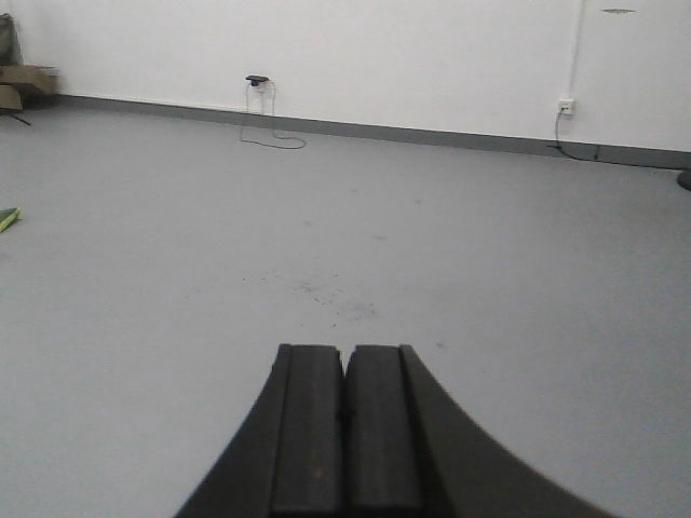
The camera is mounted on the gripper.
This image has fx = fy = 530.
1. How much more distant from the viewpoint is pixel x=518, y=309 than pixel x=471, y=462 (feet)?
5.4
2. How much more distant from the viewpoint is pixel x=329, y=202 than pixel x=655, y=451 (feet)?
4.5
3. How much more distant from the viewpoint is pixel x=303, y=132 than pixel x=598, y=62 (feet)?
2.8
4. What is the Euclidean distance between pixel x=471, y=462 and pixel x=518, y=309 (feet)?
5.8
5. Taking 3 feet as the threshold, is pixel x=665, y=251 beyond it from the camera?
Yes.
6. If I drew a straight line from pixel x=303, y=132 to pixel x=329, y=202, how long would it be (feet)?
4.3
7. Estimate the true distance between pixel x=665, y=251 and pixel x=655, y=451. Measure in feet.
3.6
